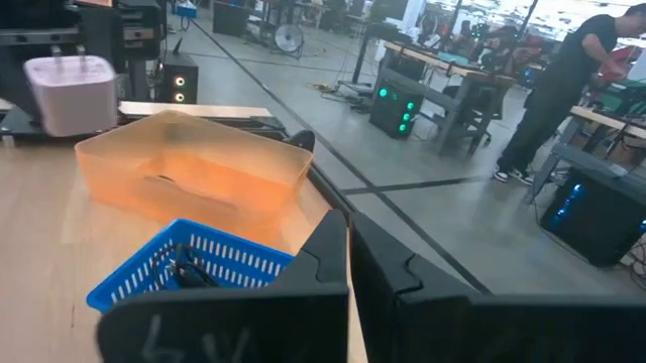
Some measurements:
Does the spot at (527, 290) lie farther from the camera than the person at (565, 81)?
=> no
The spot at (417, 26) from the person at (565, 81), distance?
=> Looks like 6.3 ft.
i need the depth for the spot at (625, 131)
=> 6.6 ft from the camera.
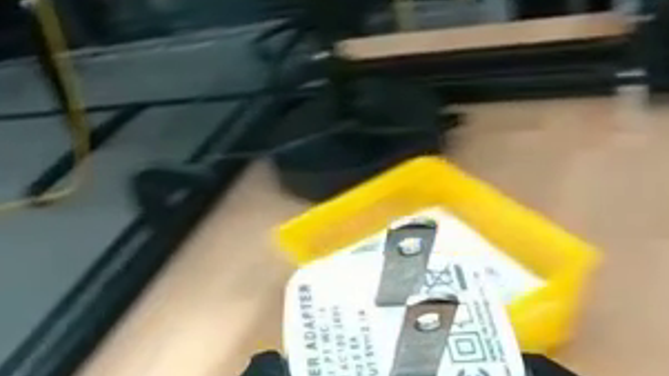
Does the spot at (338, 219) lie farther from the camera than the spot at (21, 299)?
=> no
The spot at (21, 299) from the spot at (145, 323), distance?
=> Looks like 6.5 ft.
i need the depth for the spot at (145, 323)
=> 1.6 ft from the camera.
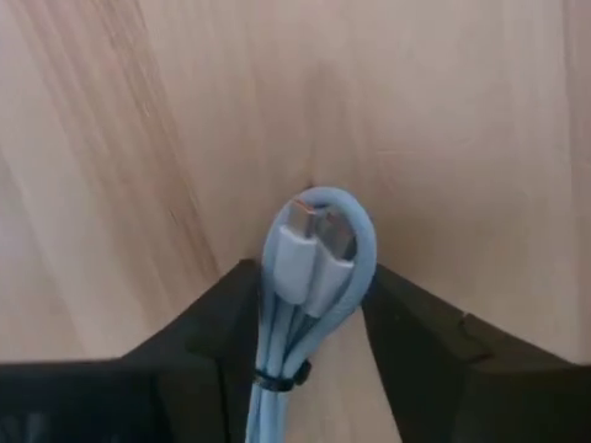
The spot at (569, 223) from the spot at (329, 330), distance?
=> Looks like 0.2 ft.
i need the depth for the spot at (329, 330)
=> 0.3 ft from the camera.
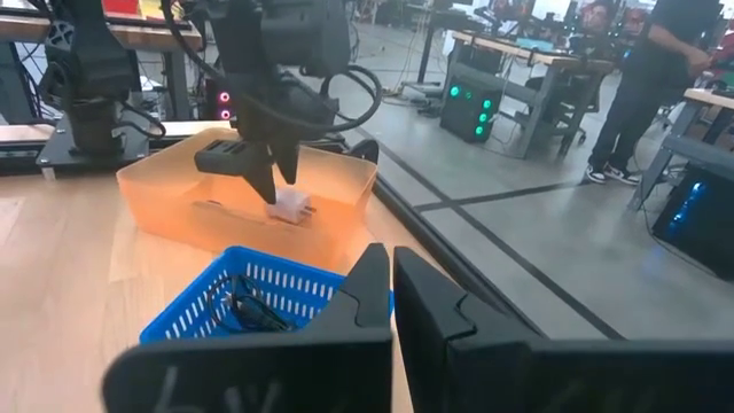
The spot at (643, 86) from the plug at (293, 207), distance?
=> Looks like 9.1 ft.
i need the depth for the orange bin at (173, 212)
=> 1.3 ft from the camera.
